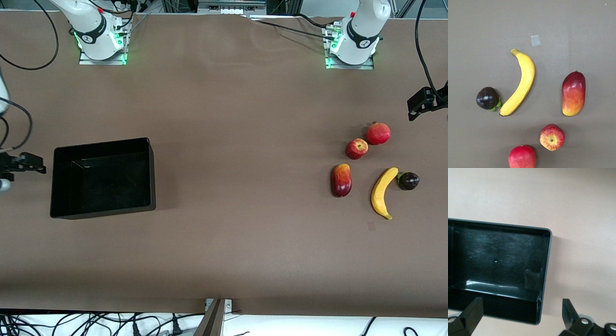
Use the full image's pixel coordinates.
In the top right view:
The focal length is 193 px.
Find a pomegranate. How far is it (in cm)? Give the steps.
Position in the image: (522, 159)
Opposite edges: (508, 159), (536, 159)
Span in the image = 536 - 508 = 28 px
Actual span: about 7.7 cm
Distance from the camera = focal length * actual span / span in the image = 193 * 7.7 / 28 = 53.1 cm
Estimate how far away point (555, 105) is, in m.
0.56
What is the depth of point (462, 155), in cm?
58.8
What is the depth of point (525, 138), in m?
0.57
